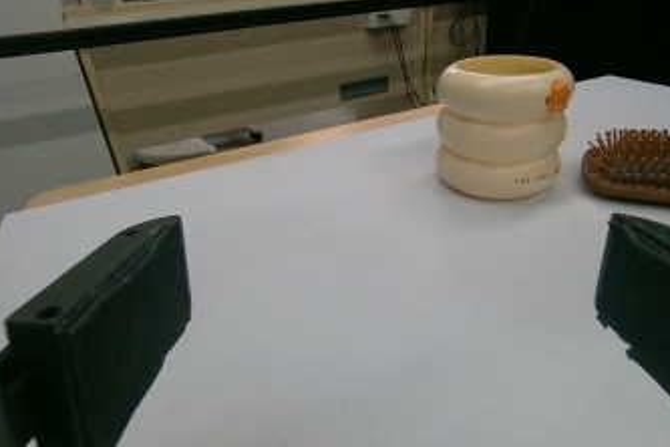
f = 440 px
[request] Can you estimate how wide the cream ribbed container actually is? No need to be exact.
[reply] 10cm.
